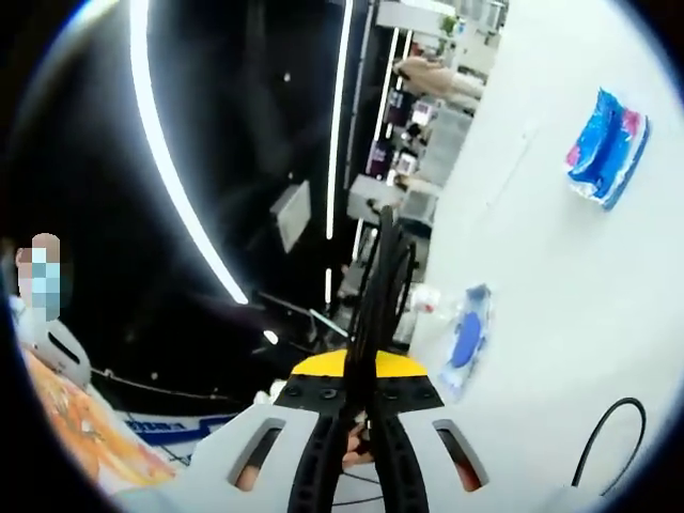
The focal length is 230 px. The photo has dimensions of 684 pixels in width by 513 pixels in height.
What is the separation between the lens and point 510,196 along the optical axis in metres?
0.373

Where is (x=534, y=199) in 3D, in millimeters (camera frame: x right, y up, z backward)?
(295, 81, -279)

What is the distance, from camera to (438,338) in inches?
20.87

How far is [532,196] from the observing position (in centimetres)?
28.7

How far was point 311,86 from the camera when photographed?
2.703 meters

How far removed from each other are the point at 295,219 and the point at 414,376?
3.820 m

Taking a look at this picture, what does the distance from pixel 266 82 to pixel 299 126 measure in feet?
3.398

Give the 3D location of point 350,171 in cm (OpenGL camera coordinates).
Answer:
(-11.7, 176.3, -498.0)

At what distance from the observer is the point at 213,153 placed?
1.858 metres

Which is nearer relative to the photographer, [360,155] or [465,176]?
[465,176]

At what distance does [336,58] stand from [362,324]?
4220 mm

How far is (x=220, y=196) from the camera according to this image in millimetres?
2218

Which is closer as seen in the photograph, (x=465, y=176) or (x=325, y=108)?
(x=465, y=176)

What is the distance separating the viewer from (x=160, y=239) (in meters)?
1.686

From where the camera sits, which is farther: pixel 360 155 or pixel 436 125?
pixel 360 155

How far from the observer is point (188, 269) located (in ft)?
7.056

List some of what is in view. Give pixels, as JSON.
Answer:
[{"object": "coiled black cable", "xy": [379, 289]}]

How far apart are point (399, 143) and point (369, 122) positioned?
1887 mm
